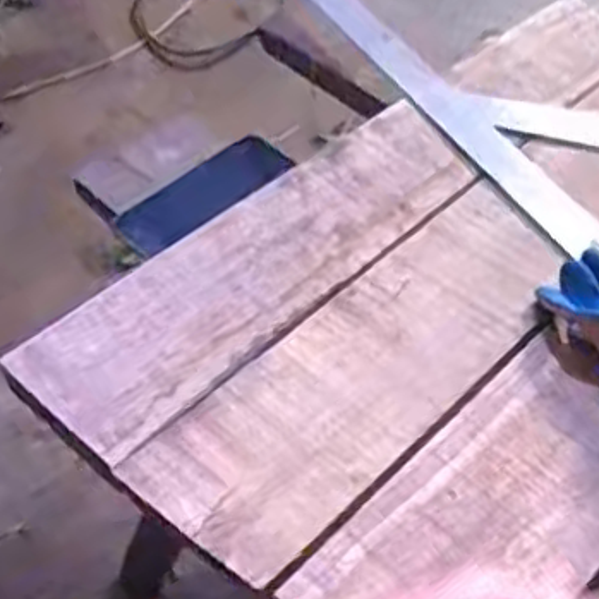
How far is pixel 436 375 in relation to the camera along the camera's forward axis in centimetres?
66.1

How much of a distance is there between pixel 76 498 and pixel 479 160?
628 mm

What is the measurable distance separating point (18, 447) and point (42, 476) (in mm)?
54

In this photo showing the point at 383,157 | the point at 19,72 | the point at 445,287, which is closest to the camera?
the point at 445,287

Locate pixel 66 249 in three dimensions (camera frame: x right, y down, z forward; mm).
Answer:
(-328, -69, 1395)

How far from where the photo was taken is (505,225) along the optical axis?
2.468 ft

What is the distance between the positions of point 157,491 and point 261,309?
0.16m

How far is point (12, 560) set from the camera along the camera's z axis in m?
1.10

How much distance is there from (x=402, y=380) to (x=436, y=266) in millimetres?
112

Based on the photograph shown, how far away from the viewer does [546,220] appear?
0.75 meters

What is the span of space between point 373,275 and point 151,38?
43.00 inches

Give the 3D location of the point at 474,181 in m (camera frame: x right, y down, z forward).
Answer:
(0.144, -0.097, 0.782)

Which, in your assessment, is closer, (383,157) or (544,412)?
(544,412)

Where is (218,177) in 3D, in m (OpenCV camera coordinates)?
(-0.067, -0.102, 0.824)

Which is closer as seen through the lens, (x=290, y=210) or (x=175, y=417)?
(x=175, y=417)

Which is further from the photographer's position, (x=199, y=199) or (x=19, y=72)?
(x=19, y=72)

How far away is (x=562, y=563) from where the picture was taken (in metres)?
0.57

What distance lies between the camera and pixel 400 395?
25.54 inches

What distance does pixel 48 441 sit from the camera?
116.8 cm

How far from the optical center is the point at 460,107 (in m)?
0.83

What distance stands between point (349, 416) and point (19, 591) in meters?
0.61

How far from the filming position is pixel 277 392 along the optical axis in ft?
2.12

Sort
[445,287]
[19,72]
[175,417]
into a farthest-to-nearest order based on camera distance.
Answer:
[19,72], [445,287], [175,417]
